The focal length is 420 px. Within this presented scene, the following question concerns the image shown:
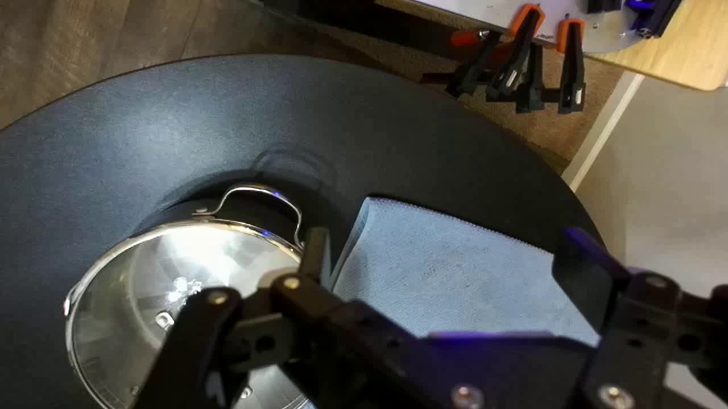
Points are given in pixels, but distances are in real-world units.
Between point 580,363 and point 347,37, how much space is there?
4.381ft

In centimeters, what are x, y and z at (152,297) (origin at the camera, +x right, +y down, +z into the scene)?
(-24.7, 10.6, 48.1)

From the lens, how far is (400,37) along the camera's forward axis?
1.198m

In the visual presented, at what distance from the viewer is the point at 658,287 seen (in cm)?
11.4

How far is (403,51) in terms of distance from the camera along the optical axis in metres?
1.333

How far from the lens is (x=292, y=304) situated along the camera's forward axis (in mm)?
108

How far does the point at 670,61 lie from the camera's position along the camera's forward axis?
1.599 feet

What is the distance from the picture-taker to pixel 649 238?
3.503 feet

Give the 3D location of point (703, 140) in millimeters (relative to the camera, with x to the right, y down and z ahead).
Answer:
(834, -163, 1032)

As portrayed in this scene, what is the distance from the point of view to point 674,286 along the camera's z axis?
0.115 meters

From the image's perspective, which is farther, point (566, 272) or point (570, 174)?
point (570, 174)

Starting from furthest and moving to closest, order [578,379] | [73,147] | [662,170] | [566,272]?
[662,170] > [73,147] > [566,272] > [578,379]

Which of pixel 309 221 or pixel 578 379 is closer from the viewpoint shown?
pixel 578 379

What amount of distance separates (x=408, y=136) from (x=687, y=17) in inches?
13.60

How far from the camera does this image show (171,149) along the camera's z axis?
0.445 meters

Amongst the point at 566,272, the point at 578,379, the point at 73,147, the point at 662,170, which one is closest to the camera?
the point at 578,379

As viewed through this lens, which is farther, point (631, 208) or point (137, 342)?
point (631, 208)

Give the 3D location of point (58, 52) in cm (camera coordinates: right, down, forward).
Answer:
(-88.0, -44.1, 119.6)

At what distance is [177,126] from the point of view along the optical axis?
43.8 cm

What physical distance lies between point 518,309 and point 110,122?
52.9 centimetres

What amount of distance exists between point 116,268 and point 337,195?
0.241 m

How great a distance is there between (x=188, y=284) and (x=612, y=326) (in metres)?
0.474

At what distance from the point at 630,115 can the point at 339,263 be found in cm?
118.7
